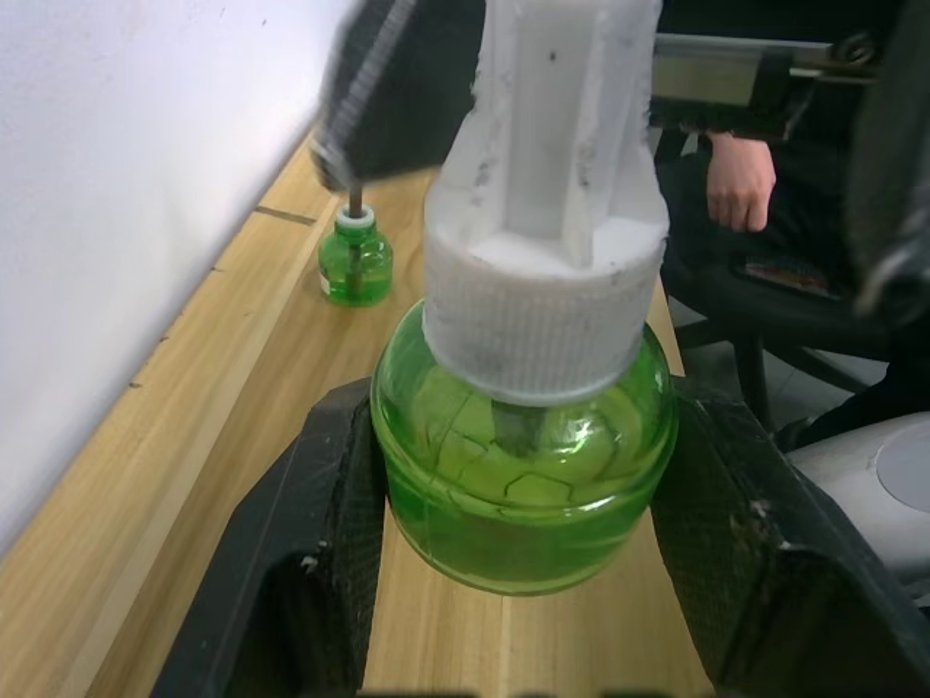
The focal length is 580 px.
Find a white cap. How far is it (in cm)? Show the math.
Pixel: (547, 217)
Edges: (427, 200), (663, 203)
Size in the image = sqrt((663 - 427)^2 + (203 - 200)^2) = 236 px
Real size: about 2.4 cm
Depth = focal length * real size / size in the image = 580 * 2.4 / 236 = 5.9 cm
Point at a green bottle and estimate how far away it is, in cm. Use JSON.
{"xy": [518, 500], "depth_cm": 6.6}
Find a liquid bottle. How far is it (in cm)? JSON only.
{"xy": [525, 418], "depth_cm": 6.3}
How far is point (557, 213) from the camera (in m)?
0.054
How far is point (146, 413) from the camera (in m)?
0.273
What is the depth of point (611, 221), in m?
0.056
